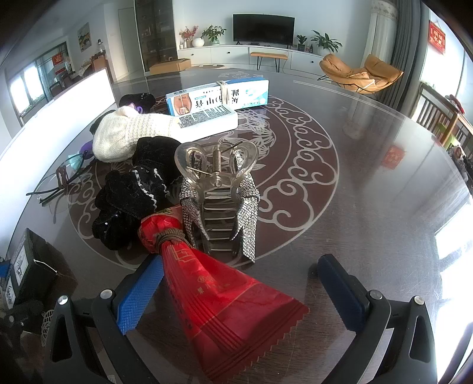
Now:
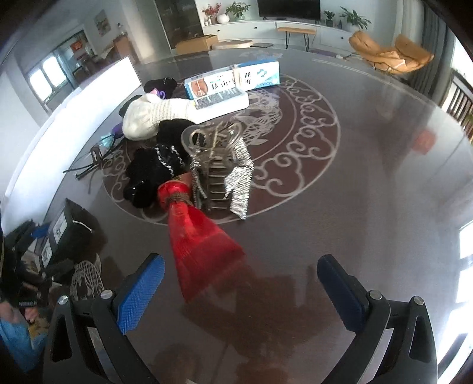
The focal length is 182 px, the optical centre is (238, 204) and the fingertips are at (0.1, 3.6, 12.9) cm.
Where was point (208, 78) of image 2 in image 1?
[193, 93]
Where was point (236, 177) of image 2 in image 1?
[245, 211]
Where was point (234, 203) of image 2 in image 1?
[245, 243]
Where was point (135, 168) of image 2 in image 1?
[108, 196]
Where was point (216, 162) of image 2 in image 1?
[215, 191]
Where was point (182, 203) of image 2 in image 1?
[181, 243]
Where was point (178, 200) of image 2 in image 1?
[174, 239]
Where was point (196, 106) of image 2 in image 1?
[179, 124]
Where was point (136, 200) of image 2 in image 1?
[109, 239]
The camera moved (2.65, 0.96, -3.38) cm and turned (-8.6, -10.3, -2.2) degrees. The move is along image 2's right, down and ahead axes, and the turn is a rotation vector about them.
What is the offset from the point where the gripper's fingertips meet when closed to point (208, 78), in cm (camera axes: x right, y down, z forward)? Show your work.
Same point in image 1: (193, 93)
Lens distortion: too large to triangulate
Depth by eye ≈ 21.9 cm
Right of the camera ≈ -4.4 cm
Down from the camera ≈ -18.6 cm
From the fingertips = (right, down, depth) - fingertips = (-4.4, -18.6, 21.9) - (0.1, 3.6, 12.9) = (-4.5, -22.2, 9.0) cm
Between the fingers? no
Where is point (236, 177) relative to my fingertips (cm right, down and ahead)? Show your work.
Same point in image 1: (245, 211)
Lens distortion: small
Corrected for the turn = (245, 211) rotated by (8.6, 10.3, 2.2) degrees = (279, 184)
Parallax in x = 279 - 236 = 43 px
Pixels from centre = 279 - 238 = 41 px
Depth = (focal length * move right - pixels from centre * move ahead) / parallax = (182 * 2.65 - 41 * (-3.38)) / 43 = (482.3 - (-138.58)) / 43 = 620.88 / 43 = 14.4 cm
Right of the camera = (x - centre x) * depth / focal length = (236 - 238) * 14.4 / 182 = -0.2 cm
Down from the camera = (y - centre y) * depth / focal length = (177 - 204) * 14.4 / 182 = -2.1 cm
From the fingertips = (right, down, depth) - fingertips = (-0.2, -2.1, 14.4) - (0.1, 3.6, 12.9) = (-0.3, -5.7, 1.5) cm
Between the fingers? no
